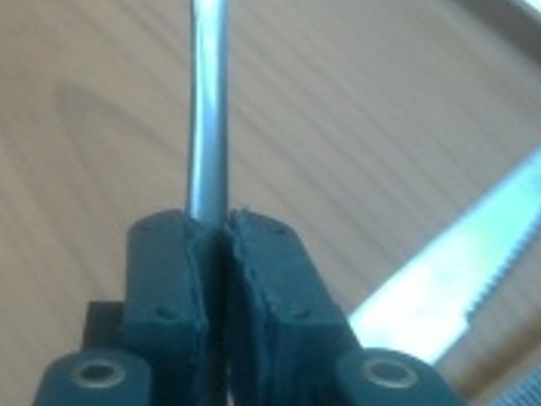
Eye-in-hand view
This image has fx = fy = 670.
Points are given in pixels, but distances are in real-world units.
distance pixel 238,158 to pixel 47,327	7 cm.
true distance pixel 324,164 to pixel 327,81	3 cm.
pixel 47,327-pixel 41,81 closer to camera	Pixel 47,327.
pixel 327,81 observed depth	21 cm.
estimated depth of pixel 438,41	21 cm.
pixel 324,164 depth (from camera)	20 cm.
